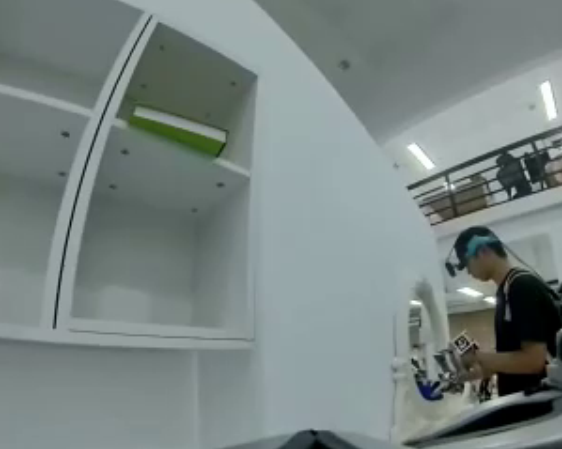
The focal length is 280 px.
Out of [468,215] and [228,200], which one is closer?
[228,200]

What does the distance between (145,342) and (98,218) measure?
34.8cm

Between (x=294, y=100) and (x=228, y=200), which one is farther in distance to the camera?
(x=294, y=100)

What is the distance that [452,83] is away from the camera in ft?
13.49

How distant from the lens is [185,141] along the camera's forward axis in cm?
48.0

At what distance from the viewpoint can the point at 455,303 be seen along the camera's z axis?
4.96 meters

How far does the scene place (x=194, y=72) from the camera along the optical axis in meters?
0.68

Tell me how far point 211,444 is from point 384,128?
5.46m

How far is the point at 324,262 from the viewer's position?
3.227 feet

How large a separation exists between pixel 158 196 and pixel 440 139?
568.7 cm

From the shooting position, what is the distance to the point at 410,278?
141.8 centimetres

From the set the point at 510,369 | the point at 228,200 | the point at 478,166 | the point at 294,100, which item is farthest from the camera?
the point at 478,166

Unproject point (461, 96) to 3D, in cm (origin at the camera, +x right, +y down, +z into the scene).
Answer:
(291.5, -228.4, 420.6)

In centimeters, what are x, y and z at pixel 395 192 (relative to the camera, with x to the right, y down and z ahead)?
(70.2, -21.7, 170.2)

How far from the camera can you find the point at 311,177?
1110 mm

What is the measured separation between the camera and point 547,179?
9.982 feet

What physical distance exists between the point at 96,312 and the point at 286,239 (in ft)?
1.86

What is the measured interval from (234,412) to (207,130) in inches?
19.44

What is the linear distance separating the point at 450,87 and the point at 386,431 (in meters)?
5.13

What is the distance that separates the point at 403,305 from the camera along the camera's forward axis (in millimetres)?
1242

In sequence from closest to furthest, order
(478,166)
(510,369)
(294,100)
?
1. (510,369)
2. (294,100)
3. (478,166)

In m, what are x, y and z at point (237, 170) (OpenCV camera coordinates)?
(-0.080, -0.103, 0.541)

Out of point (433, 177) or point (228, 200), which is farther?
point (433, 177)
